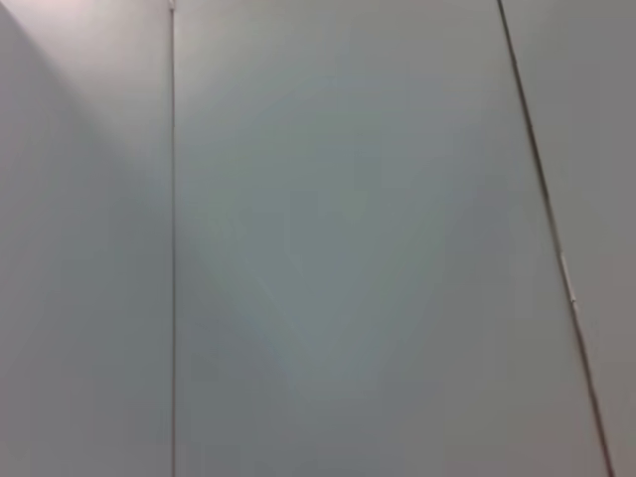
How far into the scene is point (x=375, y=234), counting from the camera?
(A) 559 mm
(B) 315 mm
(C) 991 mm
A
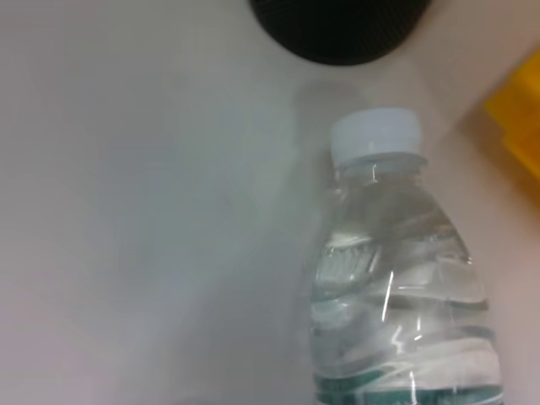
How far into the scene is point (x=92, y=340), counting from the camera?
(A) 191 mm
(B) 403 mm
A
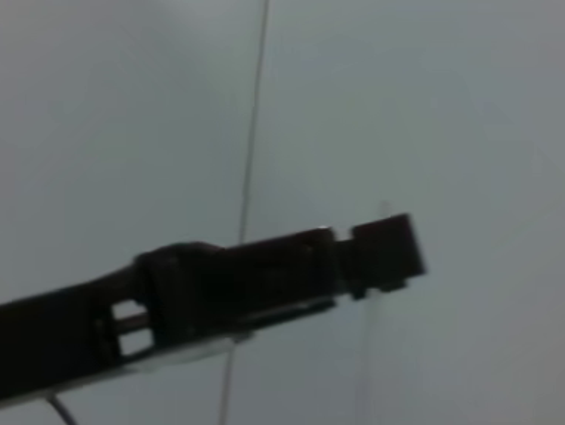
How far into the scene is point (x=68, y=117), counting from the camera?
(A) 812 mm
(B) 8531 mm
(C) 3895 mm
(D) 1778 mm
A
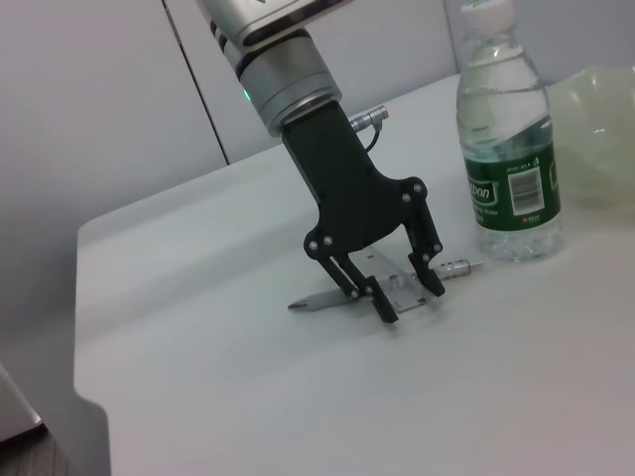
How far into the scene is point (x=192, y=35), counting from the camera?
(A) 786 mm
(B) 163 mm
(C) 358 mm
A
